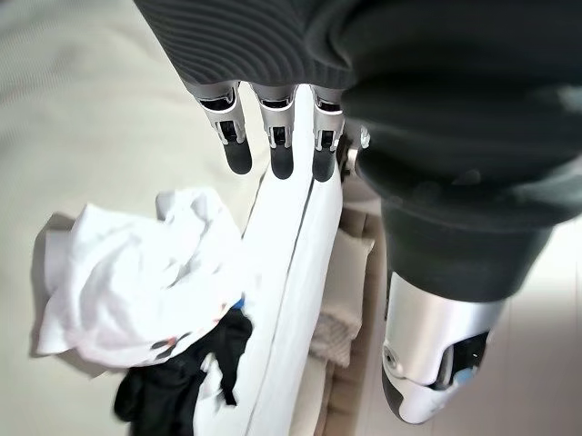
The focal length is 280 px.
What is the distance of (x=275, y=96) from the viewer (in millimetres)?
124

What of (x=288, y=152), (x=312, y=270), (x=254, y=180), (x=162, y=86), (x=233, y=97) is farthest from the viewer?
(x=312, y=270)

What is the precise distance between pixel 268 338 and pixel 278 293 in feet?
0.482

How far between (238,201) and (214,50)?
0.545 metres

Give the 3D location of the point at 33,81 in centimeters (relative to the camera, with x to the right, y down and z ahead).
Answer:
(-29.4, -17.0, 30.5)

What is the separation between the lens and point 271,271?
852 mm

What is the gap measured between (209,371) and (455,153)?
67.6 centimetres

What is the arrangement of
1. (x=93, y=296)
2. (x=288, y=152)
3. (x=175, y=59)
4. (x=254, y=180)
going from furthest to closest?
1. (x=254, y=180)
2. (x=93, y=296)
3. (x=288, y=152)
4. (x=175, y=59)

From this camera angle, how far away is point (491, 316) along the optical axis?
60 mm

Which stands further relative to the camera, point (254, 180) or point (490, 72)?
point (254, 180)

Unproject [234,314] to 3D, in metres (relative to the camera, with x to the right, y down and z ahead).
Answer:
(-0.149, 0.175, 0.630)

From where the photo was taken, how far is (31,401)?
0.302 meters

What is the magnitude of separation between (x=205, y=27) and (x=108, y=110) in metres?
0.363

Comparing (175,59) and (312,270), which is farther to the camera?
(312,270)

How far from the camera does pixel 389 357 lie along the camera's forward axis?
7.7 centimetres

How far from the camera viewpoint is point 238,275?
1.658 ft

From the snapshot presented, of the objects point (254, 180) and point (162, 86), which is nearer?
point (162, 86)

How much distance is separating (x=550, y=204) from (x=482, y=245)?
12 millimetres

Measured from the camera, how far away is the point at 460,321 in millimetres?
61

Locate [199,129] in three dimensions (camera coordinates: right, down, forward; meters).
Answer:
(-0.164, -0.172, 0.457)

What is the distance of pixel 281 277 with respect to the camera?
95.7cm

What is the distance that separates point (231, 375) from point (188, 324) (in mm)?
337

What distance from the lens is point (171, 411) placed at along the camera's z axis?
1.500 feet
